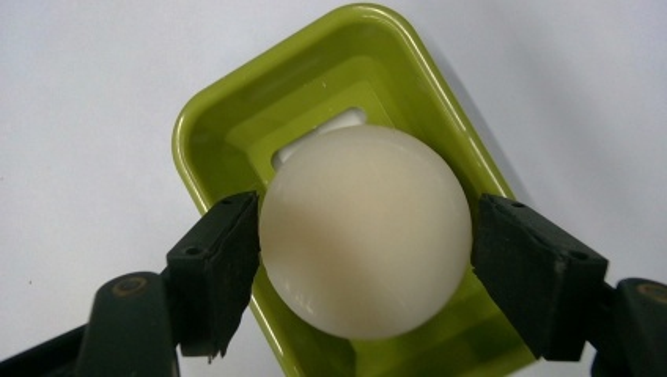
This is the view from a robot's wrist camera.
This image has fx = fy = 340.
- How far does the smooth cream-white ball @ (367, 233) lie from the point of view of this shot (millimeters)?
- That's 98 mm.
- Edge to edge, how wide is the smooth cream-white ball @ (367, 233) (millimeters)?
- roughly 52 mm
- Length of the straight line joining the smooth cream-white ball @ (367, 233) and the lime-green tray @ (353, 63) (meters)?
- It comes to 0.068 m.
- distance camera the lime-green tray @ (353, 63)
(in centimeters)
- It's roughly 12.9 cm from the lens.
